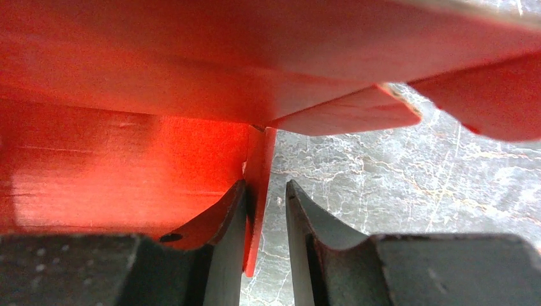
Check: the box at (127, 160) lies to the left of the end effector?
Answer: yes
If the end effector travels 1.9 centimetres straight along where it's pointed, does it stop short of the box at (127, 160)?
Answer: no
